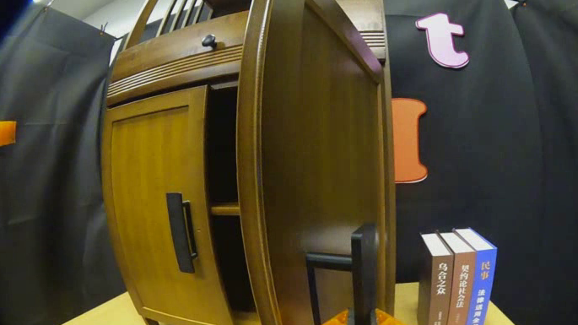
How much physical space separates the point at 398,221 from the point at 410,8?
97.1 centimetres

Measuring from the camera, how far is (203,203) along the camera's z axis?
17.13 inches

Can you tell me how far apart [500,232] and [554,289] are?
0.36m

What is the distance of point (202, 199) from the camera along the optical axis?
1.426 ft

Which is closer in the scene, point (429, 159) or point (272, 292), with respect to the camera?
point (272, 292)

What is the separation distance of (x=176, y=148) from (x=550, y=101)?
117.4 cm

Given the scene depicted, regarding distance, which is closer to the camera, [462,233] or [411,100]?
[462,233]

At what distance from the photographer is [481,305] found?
1.147 ft

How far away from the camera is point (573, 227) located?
48.3 cm

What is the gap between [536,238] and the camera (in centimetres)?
64.4

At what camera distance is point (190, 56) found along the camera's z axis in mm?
440

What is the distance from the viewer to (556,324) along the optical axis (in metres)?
0.41

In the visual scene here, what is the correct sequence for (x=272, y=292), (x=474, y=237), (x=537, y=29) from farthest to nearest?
(x=537, y=29), (x=474, y=237), (x=272, y=292)

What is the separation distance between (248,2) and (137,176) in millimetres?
823

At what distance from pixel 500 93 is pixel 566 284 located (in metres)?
0.86

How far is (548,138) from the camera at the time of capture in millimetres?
639

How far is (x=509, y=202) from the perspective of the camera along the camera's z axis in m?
0.71

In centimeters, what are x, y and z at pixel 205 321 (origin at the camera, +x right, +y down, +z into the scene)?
(-19.9, 36.0, 45.6)

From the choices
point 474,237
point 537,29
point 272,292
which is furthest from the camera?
point 537,29

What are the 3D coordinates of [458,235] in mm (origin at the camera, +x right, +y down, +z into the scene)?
(365, 179, 483)

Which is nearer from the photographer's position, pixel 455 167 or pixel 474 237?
pixel 474 237

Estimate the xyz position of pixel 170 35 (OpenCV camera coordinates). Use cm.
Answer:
(-26.1, -29.2, 46.1)

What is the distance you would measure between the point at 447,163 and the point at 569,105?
1.792 feet
